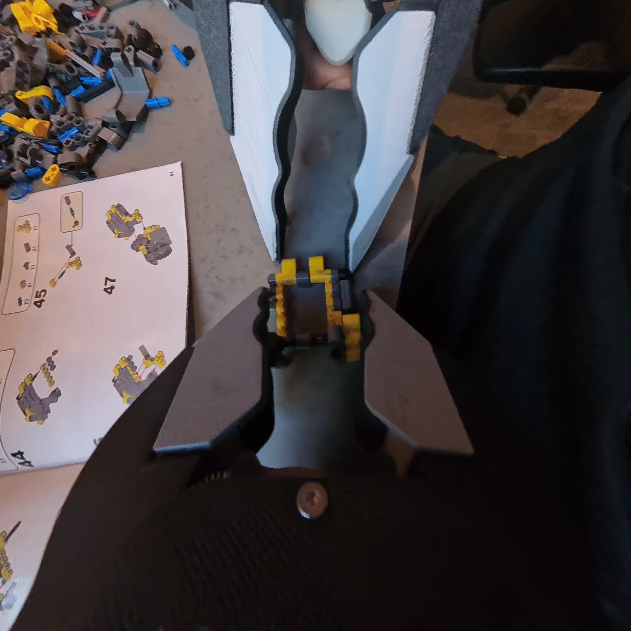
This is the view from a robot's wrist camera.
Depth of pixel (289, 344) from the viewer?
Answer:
5.2 inches
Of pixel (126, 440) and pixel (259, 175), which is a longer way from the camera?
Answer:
pixel (259, 175)
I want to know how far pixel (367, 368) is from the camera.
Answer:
3.3 inches
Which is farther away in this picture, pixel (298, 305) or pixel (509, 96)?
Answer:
pixel (509, 96)
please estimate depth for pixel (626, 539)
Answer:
3.3 inches
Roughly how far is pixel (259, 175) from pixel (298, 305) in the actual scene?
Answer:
2.7 inches
